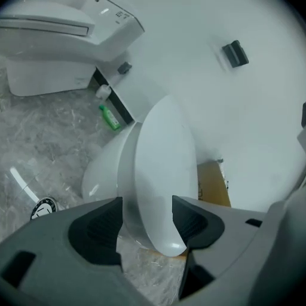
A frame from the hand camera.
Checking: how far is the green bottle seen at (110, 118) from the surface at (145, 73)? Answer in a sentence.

In the real scene, the green bottle seen at (110, 118) and the surface at (145, 73) are separated by 44.1cm, point to point.

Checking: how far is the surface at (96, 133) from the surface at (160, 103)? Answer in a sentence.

In the real scene, the surface at (96, 133) and the surface at (160, 103) are separated by 48.8cm, point to point.

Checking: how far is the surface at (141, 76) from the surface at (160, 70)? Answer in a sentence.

In the real scene, the surface at (141, 76) and the surface at (160, 70) are separated by 14.3cm, point to point.

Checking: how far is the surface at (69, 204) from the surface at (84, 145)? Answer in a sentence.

In the real scene, the surface at (69, 204) and the surface at (84, 145) are separated by 32.8cm, point to point.

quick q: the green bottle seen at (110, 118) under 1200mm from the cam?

Yes

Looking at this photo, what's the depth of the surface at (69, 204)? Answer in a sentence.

The z-distance from the camera to the surface at (69, 204) is 29.7cm.

